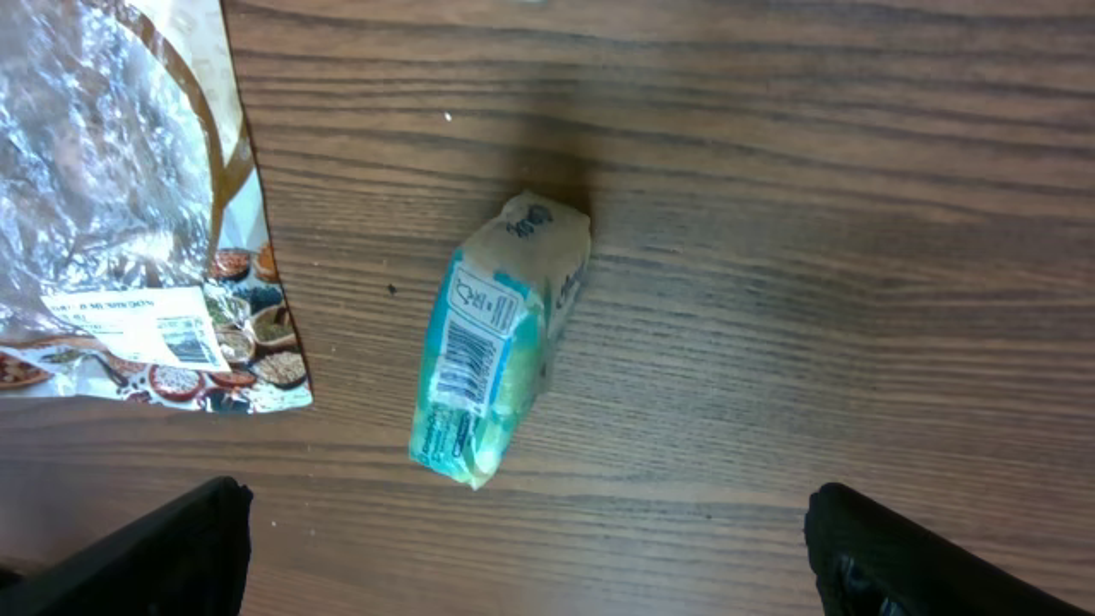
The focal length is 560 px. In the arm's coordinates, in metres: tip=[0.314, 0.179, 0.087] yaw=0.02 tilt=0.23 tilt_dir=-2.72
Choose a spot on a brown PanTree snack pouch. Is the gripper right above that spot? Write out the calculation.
Brown PanTree snack pouch: at (146, 319)
Going straight down, the gripper lands at: (607, 270)
Offset right in the picture ≈ -0.162 m
Offset up in the picture ≈ -0.025 m
Picture right, in the arm's axes = (cos(yaw), sin(yaw)) = (cos(0.02), sin(0.02)) = (1.000, 0.020)
Picture up, in the arm's axes = (-sin(yaw), cos(yaw)) = (-0.020, 1.000)
Move = offset right · picture right + offset up · picture up = -0.162 · (1.000, 0.020) + (-0.025) · (-0.020, 1.000) = (-0.162, -0.028) m
Target = tip + move = (0.314, 0.179) + (-0.162, -0.028) = (0.152, 0.151) m
Length of the move = √((-0.162)² + (-0.028)²) = 0.164 m
Lined up (within 0.02 m)? 0.164 ≥ 0.02, so no
